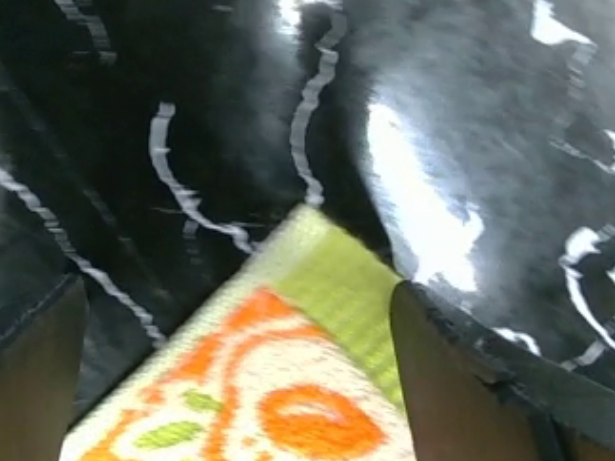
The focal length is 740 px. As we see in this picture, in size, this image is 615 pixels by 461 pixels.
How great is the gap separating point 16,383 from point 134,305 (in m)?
0.051

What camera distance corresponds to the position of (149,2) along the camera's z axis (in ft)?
0.430

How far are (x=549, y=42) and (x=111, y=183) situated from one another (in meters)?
0.089

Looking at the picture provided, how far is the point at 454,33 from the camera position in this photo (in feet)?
0.464

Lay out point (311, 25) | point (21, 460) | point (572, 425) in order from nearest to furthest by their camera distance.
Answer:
point (572, 425)
point (21, 460)
point (311, 25)

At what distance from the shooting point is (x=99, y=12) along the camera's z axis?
13.0 centimetres

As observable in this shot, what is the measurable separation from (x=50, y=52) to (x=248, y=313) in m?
0.065

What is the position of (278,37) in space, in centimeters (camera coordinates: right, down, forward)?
(-0.5, -3.6, 13.7)

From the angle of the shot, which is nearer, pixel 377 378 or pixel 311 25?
pixel 311 25

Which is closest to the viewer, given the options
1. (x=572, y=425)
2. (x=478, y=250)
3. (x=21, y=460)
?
(x=572, y=425)

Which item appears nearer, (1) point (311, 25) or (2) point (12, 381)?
(2) point (12, 381)

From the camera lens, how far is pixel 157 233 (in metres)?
0.148

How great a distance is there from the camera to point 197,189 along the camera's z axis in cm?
14.5

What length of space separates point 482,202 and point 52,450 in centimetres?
9.5

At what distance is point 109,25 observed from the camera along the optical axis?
0.131m

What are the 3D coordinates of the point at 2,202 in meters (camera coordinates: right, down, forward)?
(-0.059, -0.005, 0.140)

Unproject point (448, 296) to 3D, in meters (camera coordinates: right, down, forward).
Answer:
(0.030, 0.014, 0.163)

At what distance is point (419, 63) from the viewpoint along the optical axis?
0.143 metres

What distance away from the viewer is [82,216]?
0.472ft

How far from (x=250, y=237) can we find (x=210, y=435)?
0.046m

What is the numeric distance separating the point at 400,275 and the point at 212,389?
0.047m

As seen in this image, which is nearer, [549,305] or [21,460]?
[21,460]

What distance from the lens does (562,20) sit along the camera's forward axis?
14.4 cm
